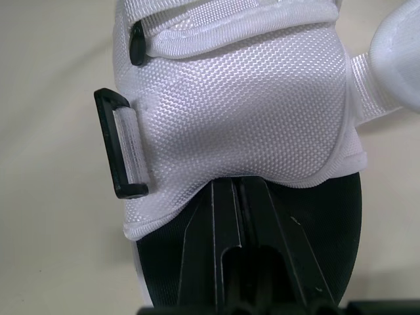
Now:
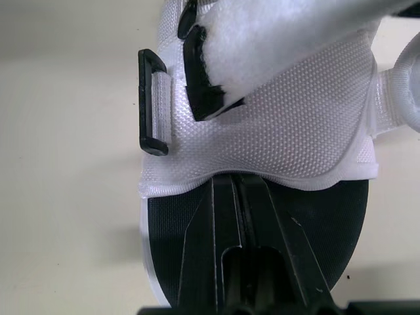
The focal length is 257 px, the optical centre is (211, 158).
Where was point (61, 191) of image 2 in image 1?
[49, 206]
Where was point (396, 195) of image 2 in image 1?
[392, 181]
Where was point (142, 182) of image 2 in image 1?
moved
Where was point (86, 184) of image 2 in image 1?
[73, 196]
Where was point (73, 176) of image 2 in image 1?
[60, 190]
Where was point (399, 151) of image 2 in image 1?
[392, 136]
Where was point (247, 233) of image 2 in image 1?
on the gripper
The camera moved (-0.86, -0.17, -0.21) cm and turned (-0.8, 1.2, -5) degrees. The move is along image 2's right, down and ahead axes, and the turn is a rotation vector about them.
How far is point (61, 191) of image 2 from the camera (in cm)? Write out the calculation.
Same point in image 1: (49, 206)
Lens distortion: small
Without the rotation = (49, 206) rotated by (0.8, -1.2, 5) degrees = (38, 188)
Parallax in x = 38 - 61 = -23 px
Pixels from centre = 38 - 211 = -173 px
Depth = (focal length * move right - pixels from centre * move ahead) / parallax = (257 * (-0.86) - (-173) * (-0.21)) / (-23) = (-221.02 - 36.33) / (-23) = -257.35 / (-23) = 11.2 cm
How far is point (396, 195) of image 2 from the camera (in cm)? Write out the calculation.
Same point in image 1: (392, 181)
Lens distortion: small
Without the rotation = (392, 181) rotated by (0.8, -1.2, 5) degrees = (381, 192)
Parallax in x = 381 - 396 = -15 px
Pixels from centre = 381 - 211 = 170 px
Depth = (focal length * move right - pixels from centre * move ahead) / parallax = (257 * (-0.86) - 170 * (-0.21)) / (-15) = (-221.02 - (-35.7)) / (-15) = -185.32 / (-15) = 12.4 cm
